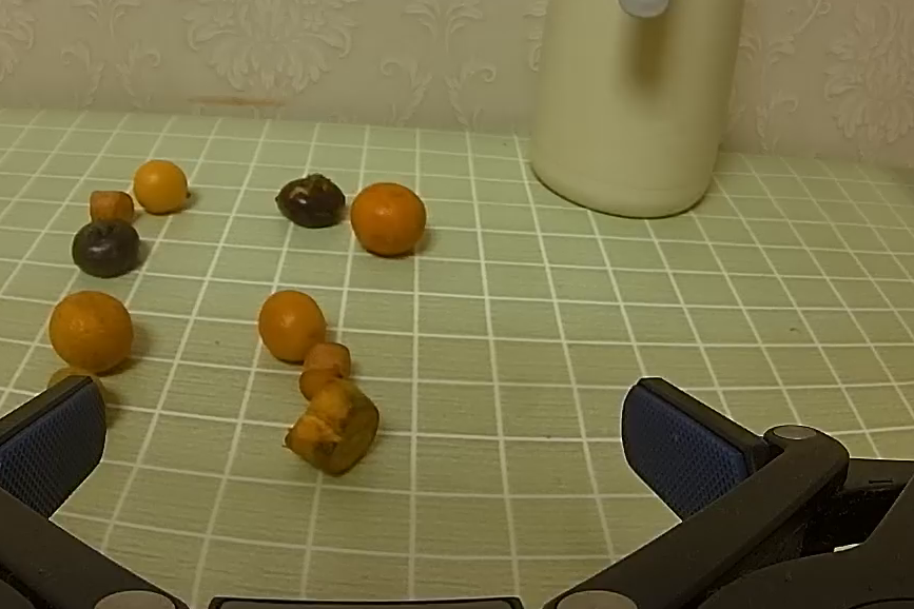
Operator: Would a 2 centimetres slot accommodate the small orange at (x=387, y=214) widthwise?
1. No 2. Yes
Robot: 1
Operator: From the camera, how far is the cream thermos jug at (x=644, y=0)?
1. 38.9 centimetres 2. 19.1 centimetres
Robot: 1
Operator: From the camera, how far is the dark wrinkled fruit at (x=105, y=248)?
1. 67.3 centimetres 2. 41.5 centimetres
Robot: 2
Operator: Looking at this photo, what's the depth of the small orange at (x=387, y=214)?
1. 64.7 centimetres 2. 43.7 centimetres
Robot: 2
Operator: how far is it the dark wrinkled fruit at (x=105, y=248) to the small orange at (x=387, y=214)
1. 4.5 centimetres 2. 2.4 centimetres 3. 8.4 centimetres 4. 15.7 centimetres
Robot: 4
